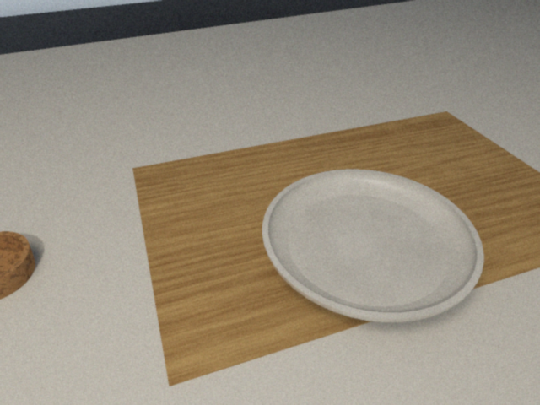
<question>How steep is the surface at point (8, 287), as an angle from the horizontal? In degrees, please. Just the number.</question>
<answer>84</answer>
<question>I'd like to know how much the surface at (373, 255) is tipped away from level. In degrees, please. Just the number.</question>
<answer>0</answer>
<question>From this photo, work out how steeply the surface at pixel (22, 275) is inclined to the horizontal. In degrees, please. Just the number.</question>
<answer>84</answer>
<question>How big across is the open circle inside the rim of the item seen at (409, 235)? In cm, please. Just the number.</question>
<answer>17.2</answer>
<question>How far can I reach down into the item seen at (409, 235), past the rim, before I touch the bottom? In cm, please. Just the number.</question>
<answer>1.6</answer>
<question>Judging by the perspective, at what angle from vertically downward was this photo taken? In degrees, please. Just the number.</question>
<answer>51</answer>
